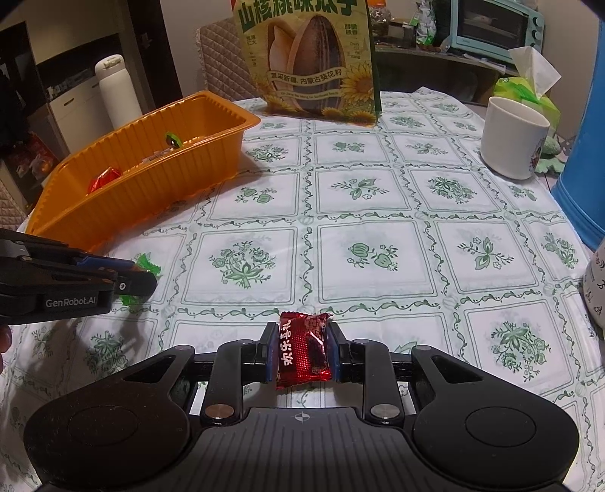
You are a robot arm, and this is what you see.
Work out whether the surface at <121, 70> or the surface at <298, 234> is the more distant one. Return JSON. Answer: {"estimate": "surface at <121, 70>"}
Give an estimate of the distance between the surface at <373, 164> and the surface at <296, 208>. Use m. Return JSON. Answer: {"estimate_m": 0.110}
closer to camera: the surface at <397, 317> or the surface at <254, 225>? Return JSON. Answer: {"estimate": "surface at <397, 317>"}
